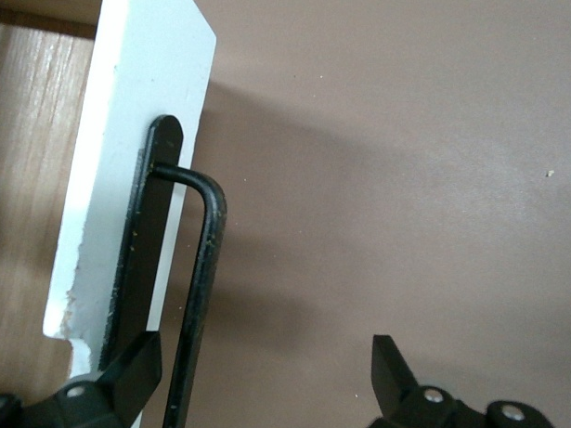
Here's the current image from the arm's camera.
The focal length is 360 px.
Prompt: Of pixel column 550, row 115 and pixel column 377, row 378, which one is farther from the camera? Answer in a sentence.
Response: Between pixel column 377, row 378 and pixel column 550, row 115, the more distant from the lens is pixel column 550, row 115.

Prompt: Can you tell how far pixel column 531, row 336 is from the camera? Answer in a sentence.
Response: Looking through the camera, pixel column 531, row 336 is about 280 millimeters away.

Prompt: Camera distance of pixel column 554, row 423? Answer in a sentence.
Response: In this image, the depth of pixel column 554, row 423 is roughly 278 millimeters.

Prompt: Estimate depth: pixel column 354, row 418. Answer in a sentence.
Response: The camera is separated from pixel column 354, row 418 by 298 millimeters.

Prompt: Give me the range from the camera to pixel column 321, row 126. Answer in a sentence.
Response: The estimated depth of pixel column 321, row 126 from the camera is 301 millimeters.

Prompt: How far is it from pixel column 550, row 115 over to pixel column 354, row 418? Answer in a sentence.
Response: The straight-line distance between pixel column 550, row 115 and pixel column 354, row 418 is 292 millimeters.

